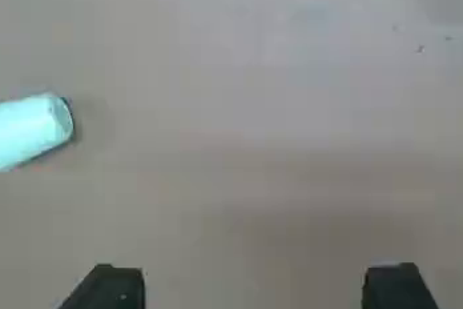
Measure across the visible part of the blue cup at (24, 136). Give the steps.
Real size ≈ 6.6 cm
Endpoints: (15, 101), (30, 159)
Size in pixels = sqrt((30 - 15)^2 + (159 - 101)^2) = 60 px
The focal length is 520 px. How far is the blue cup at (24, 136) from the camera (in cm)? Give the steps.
Depth = focal length * real size / size in pixels = 520 * 6.6 / 60 = 57.2 cm
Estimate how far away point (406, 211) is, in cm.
60.6
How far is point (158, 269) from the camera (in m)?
0.62
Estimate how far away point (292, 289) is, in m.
0.62
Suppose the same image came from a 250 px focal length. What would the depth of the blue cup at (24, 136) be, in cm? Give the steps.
Depth = focal length * real size / size in pixels = 250 * 6.6 / 60 = 27.5 cm
